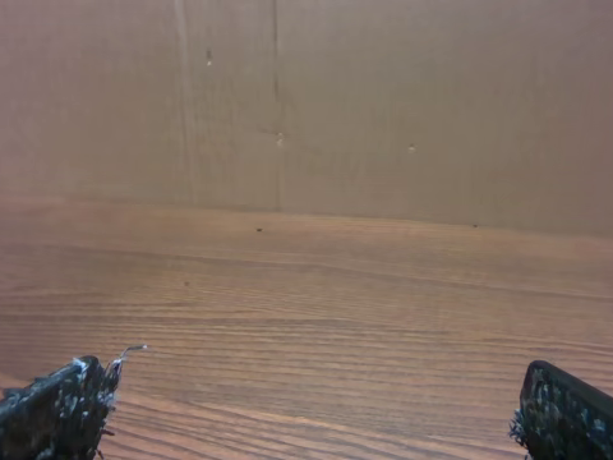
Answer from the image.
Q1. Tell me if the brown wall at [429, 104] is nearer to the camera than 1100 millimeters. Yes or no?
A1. Yes.

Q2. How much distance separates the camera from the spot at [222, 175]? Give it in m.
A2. ~0.654 meters.

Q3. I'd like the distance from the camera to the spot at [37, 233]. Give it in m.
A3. ~0.600 meters.

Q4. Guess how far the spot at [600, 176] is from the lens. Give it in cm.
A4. ~54.0 centimeters.

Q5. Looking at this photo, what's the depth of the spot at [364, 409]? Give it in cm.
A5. ~31.1 centimeters.

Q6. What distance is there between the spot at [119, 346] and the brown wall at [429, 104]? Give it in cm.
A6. ~46.4 centimeters.

